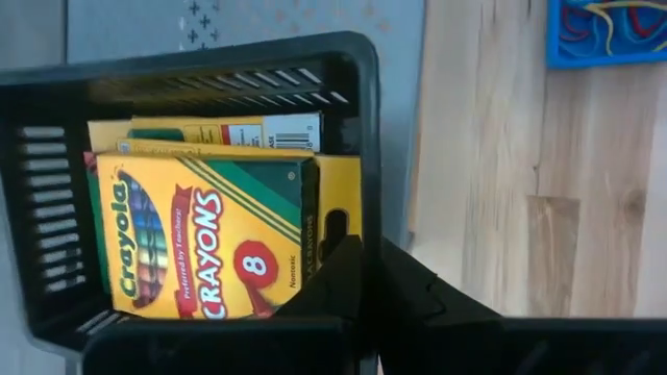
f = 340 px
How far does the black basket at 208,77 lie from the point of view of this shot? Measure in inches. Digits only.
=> 4.1
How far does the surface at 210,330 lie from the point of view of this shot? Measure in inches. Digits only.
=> 1.4
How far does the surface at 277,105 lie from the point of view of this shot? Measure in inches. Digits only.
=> 5.1
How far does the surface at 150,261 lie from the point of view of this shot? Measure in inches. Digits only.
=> 5.5
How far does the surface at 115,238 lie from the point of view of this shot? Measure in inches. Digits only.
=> 5.7
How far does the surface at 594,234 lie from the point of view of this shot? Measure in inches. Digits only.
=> 10.6
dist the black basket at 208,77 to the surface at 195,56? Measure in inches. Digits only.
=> 0.3
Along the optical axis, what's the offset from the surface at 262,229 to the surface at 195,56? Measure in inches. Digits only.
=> -0.8
